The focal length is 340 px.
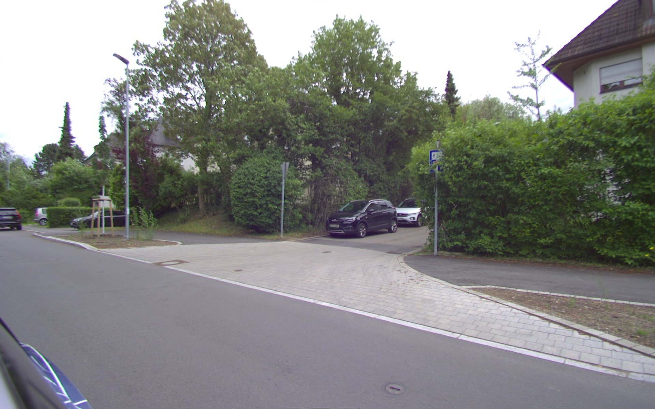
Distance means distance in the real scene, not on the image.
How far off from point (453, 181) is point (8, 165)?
6578cm

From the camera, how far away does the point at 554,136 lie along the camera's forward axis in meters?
8.11

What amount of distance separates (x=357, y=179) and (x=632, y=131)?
11801 mm

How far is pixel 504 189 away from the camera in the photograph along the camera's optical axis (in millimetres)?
8535

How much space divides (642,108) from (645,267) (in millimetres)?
3222

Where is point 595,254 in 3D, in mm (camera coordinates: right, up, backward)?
(6390, -1166, -7958)

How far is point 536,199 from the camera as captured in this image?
7.90m

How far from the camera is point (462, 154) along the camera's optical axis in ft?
35.0

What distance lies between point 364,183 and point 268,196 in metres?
6.03

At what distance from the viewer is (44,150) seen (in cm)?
7789

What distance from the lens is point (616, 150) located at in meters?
7.27

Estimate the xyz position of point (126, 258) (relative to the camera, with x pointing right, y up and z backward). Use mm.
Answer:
(-6147, -1672, -10699)

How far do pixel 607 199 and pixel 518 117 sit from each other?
310cm

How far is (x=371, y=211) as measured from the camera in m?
15.1

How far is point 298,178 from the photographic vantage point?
52.7ft

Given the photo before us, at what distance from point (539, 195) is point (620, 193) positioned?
1.44m

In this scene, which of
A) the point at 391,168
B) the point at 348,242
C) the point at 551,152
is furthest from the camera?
the point at 391,168

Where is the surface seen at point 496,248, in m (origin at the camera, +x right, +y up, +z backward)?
(4.40, -1.12, -8.60)

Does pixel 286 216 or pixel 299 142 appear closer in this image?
pixel 286 216

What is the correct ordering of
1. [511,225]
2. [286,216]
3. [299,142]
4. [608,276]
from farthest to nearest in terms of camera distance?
[299,142]
[286,216]
[511,225]
[608,276]

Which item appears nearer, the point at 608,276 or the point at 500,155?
the point at 608,276

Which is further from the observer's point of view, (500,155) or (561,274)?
(500,155)

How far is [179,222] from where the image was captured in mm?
21841
